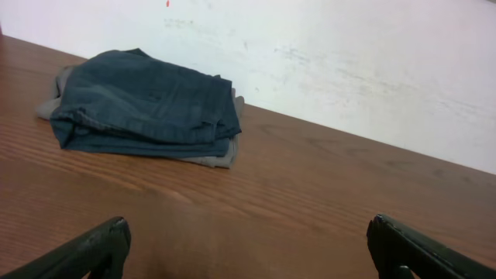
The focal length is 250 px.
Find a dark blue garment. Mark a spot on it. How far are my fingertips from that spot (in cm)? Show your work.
Where the fingertips would meet: pixel (247, 229), depth ≈ 9.5 cm
Dark blue garment: pixel (143, 107), depth ≈ 38.0 cm
Forward = object depth - fingertip depth = 38.0 - 9.5 = 28.5 cm
Right of the fingertips ≈ -16.0 cm
Down from the fingertips ≈ -8.3 cm
Total distance = sqrt(forward^2 + right^2 + down^2) = sqrt(28.5^2 + (-16.0)^2 + (-8.3)^2) = 33.7 cm
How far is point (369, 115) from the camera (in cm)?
61.3
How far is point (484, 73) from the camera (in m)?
0.554
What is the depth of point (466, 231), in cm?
43.2
